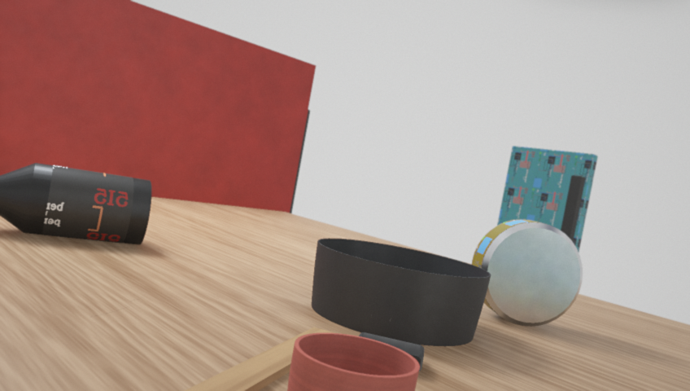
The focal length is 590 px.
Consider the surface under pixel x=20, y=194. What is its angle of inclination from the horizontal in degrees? 81
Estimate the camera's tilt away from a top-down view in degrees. 88
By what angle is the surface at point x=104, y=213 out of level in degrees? 88
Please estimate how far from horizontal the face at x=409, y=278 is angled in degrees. 88
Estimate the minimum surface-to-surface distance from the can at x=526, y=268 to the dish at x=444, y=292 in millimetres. 28
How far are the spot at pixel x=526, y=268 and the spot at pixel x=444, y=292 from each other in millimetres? 140
